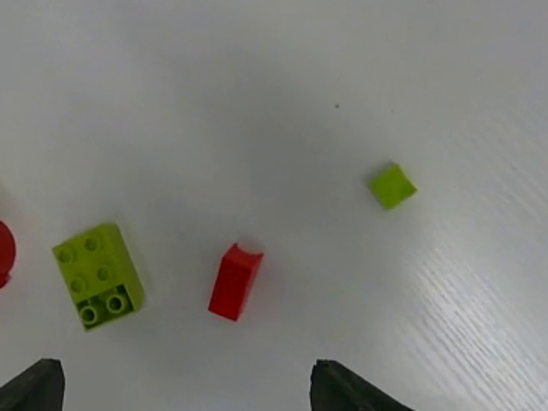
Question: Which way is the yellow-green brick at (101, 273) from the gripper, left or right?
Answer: Left, as far as I can tell.

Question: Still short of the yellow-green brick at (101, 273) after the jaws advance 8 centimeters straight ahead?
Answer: Yes

